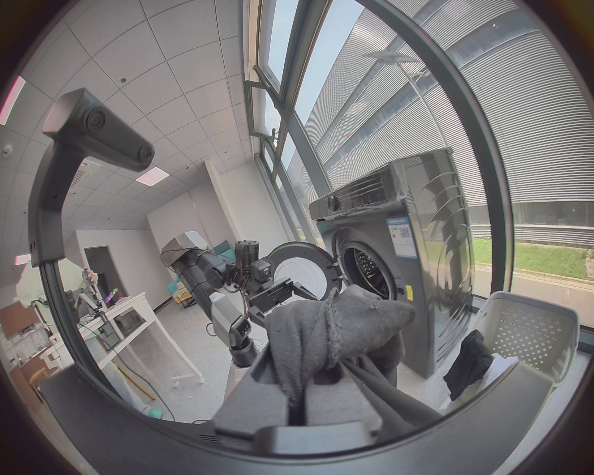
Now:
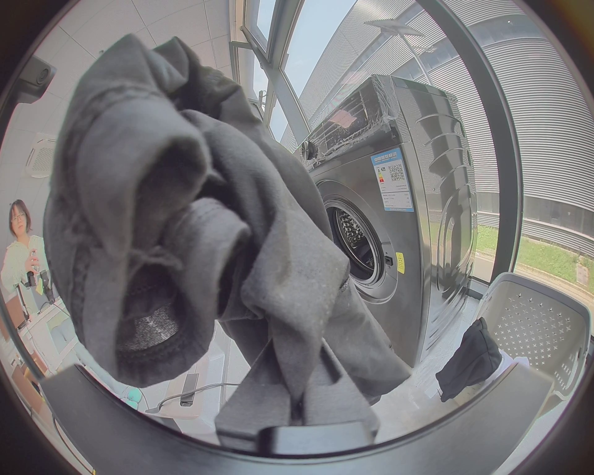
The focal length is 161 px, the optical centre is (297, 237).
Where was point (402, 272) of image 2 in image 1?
[411, 300]
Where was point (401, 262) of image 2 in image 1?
[410, 292]
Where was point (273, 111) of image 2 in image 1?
[285, 145]
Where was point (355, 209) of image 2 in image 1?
[371, 251]
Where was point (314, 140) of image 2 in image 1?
[339, 197]
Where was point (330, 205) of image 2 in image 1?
[349, 246]
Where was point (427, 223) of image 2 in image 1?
[427, 265]
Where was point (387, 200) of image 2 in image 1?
[398, 250]
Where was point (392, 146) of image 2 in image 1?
[402, 215]
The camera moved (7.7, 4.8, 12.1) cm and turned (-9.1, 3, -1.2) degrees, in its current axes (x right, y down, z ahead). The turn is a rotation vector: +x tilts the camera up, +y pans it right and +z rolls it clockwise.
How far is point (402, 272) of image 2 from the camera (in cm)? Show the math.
In image 1: (411, 300)
Lens distortion: too large to triangulate
Depth: about 32.9 cm
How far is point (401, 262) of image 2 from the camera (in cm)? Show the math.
In image 1: (410, 292)
Lens distortion: too large to triangulate
Depth: about 32.1 cm
